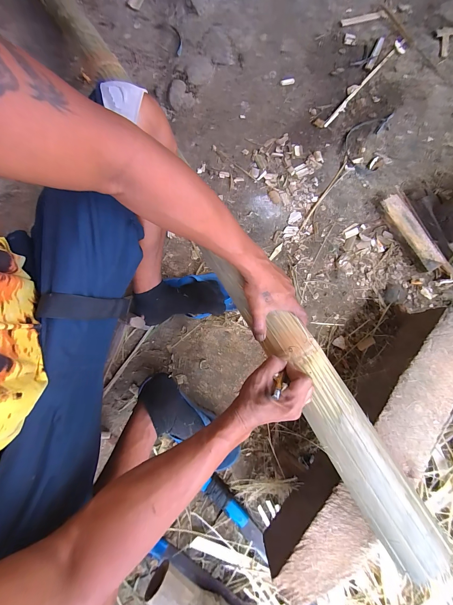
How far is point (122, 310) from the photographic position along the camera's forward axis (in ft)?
1.397

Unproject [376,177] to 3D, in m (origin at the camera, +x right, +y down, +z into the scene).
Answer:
(0.452, -0.379, 0.687)

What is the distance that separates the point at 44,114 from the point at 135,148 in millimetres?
65

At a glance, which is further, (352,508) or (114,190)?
(352,508)

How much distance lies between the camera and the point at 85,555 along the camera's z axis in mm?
266

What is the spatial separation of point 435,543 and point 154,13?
1525 mm

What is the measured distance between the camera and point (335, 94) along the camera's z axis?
734 millimetres

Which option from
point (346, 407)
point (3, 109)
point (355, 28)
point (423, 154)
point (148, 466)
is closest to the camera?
point (3, 109)

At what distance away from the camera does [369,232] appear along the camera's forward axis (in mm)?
670

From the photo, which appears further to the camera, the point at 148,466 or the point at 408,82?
the point at 408,82

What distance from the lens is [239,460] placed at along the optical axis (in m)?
0.593

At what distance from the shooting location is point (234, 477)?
59.2cm

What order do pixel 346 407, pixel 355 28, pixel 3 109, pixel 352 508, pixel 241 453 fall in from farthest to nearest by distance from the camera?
1. pixel 355 28
2. pixel 241 453
3. pixel 352 508
4. pixel 346 407
5. pixel 3 109

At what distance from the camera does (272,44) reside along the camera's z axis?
2.428ft

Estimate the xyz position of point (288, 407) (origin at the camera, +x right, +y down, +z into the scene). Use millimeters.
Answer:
(83, 133, 330)

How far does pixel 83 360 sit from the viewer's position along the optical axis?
36.8 centimetres

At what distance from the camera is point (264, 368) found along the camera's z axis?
35.5 centimetres

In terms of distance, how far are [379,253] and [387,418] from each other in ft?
1.402

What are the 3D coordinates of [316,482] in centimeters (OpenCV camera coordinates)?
(17.7, 34.2, 50.0)

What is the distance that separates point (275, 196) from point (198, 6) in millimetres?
799

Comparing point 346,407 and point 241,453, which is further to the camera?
point 241,453

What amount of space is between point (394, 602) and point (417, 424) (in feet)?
1.252

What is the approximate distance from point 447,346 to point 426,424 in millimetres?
155
